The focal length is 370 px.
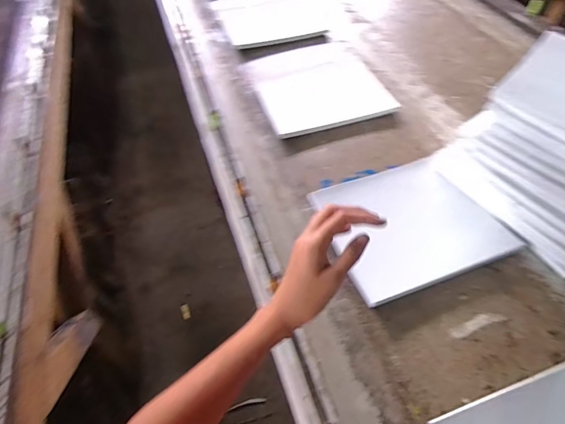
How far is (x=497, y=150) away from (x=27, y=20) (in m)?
1.522

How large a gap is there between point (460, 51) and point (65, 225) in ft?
3.329

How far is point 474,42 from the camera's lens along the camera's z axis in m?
0.912

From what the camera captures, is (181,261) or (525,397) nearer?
(525,397)

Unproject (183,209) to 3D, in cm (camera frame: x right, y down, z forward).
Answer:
(-47.7, -1.0, 176.4)

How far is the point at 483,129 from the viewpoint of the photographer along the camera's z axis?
554mm

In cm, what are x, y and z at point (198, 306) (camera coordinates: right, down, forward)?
(-34.1, 38.3, 149.7)

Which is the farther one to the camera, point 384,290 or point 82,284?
point 82,284

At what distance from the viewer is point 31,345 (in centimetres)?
60.7

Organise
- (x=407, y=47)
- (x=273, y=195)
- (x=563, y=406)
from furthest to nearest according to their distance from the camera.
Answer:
(x=407, y=47) > (x=273, y=195) > (x=563, y=406)

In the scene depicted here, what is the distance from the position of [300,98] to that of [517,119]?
0.460m

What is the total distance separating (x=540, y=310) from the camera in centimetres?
53.4

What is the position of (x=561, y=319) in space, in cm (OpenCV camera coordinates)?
(39.5, 15.2, 52.5)

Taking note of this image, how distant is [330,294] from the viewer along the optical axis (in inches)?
13.31

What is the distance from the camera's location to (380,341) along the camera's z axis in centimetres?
51.8

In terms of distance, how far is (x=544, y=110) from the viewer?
1.614 feet

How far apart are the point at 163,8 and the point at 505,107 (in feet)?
3.350

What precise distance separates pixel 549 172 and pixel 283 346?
0.434m

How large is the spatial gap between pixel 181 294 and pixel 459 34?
49.49 inches

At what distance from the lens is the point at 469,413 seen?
451 millimetres

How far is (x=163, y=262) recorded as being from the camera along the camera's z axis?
1586 mm

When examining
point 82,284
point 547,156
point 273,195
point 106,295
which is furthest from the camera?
point 106,295

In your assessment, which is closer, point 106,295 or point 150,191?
point 106,295
